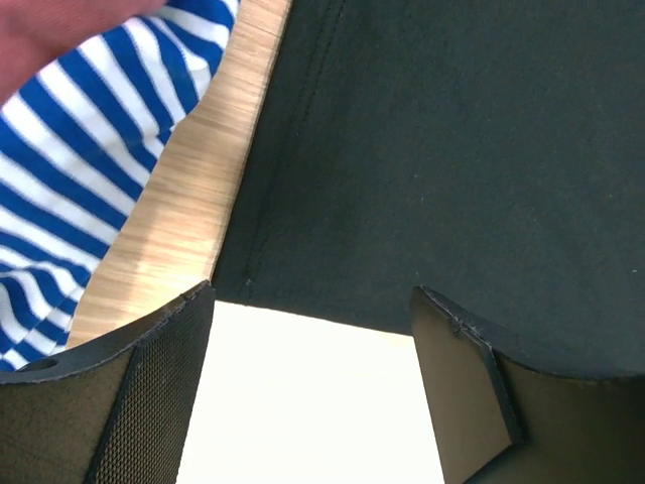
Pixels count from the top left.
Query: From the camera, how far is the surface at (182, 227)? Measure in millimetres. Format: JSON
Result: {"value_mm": 185}
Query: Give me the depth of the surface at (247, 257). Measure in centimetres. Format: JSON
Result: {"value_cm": 19.8}
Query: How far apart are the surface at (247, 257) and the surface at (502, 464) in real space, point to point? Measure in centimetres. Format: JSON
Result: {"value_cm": 14.4}
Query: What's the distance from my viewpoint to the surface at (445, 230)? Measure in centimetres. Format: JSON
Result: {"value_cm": 22.4}
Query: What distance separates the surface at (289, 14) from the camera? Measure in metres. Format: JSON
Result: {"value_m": 0.168}
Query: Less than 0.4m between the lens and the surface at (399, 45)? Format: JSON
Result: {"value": true}
